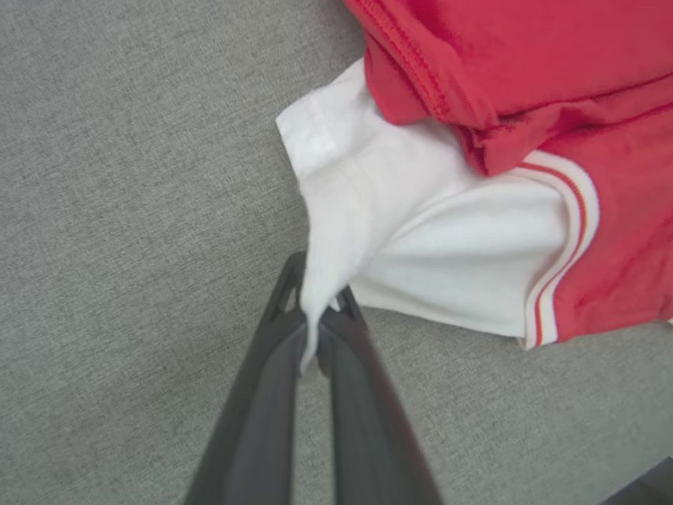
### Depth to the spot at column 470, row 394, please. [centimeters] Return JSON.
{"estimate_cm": 16.8}

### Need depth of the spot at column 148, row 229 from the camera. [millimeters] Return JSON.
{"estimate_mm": 144}

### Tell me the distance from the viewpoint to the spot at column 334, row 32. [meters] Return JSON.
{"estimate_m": 0.155}

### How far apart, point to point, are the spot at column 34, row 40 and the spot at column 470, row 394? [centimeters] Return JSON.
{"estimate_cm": 23.9}

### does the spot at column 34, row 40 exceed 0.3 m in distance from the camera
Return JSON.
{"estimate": false}

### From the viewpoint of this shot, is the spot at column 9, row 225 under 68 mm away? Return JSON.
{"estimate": false}

